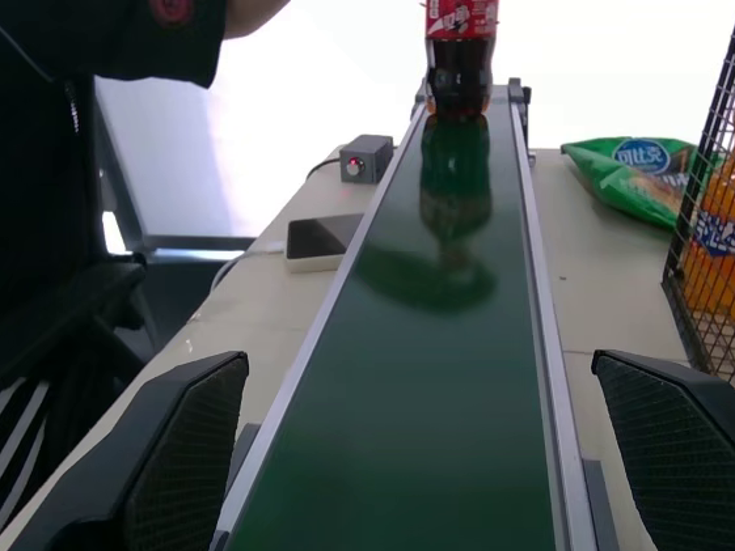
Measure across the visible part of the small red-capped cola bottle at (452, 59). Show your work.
True span ≈ 5.0 cm
Opposite edges: (429, 59), (490, 59)
Apparent span = 490 - 429 = 61 px
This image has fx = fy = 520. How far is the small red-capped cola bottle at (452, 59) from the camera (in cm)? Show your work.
Depth = focal length × true span / apparent span = 520 × 5.0 / 61 = 42.6 cm
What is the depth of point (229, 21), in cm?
52.2
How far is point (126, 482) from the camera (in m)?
0.059
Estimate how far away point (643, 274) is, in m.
0.380
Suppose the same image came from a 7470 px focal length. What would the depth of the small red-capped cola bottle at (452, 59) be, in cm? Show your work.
Depth = focal length × true span / apparent span = 7470 × 5.0 / 61 = 612.3 cm
